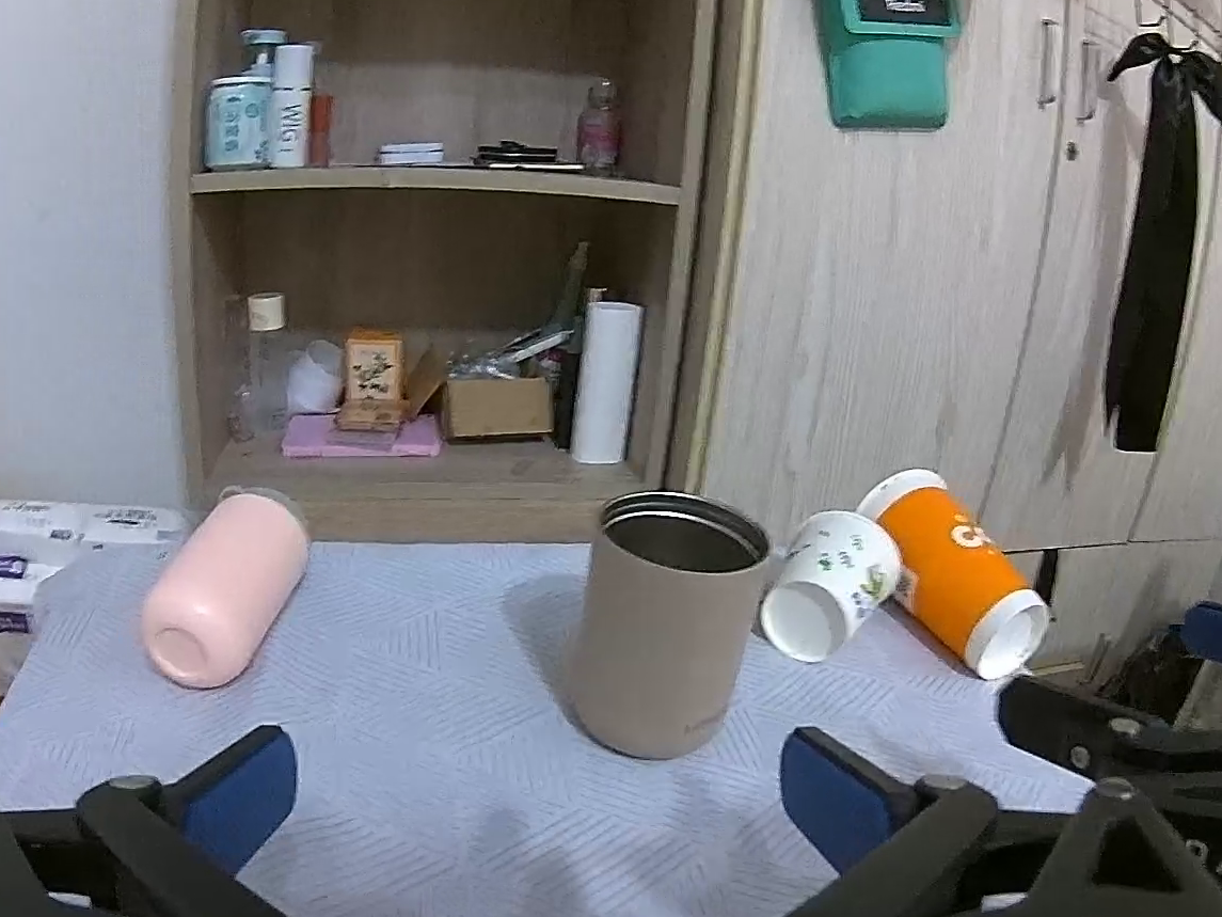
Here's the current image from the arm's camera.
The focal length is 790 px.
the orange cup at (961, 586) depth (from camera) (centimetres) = 42.9
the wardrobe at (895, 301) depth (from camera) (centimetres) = 70.4
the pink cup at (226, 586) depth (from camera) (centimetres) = 35.2
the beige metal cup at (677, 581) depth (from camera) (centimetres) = 30.0
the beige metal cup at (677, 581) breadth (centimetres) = 7.1
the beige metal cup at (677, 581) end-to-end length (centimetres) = 12.0
